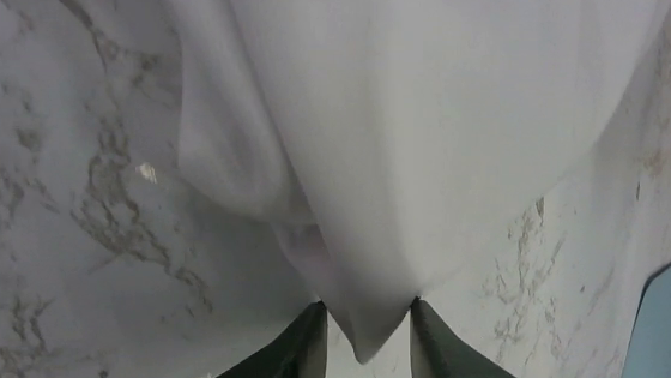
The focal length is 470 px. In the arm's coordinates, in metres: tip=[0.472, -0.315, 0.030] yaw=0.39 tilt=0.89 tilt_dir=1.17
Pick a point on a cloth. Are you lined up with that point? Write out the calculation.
Cloth: at (380, 111)
Going straight down, the gripper lands at: (366, 312)
Error right in the image ≈ -0.006 m (measured in the arm's xy plane; from this camera angle, the point appears right of the landing spot)
Error up in the image ≈ 0.061 m
Image right, in the arm's axes = (cos(yaw), sin(yaw)) = (cos(0.39), sin(0.39)) = (0.925, 0.380)
Image up, in the arm's axes = (-sin(yaw), cos(yaw)) = (-0.380, 0.925)
Move = error right × image right + error up × image up = -0.006 × (0.925, 0.380) + 0.061 × (-0.380, 0.925) = (-0.029, 0.054) m
Target = tip + move = (0.472, -0.315) + (-0.029, 0.054) = (0.443, -0.261) m
Distance to move = √((-0.029)² + 0.054²) = 0.061 m
Lined up (within 0.02 m)? 0.061 ≥ 0.02, so no
